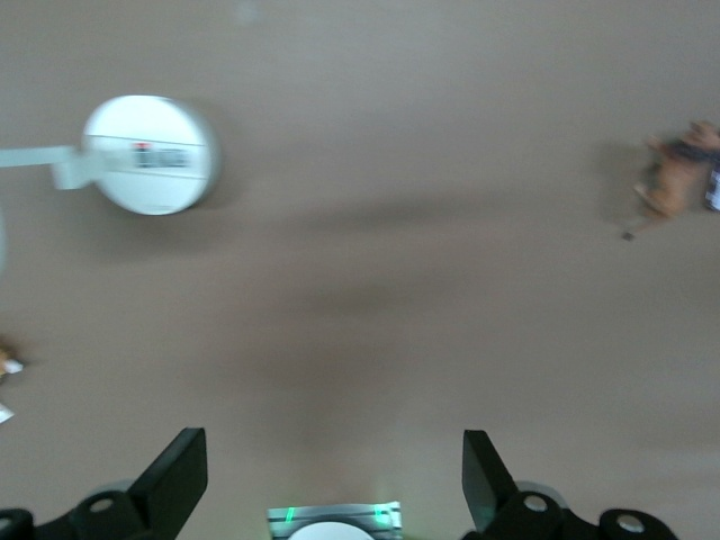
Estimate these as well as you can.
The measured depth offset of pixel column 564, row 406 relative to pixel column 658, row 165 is 0.11 m.
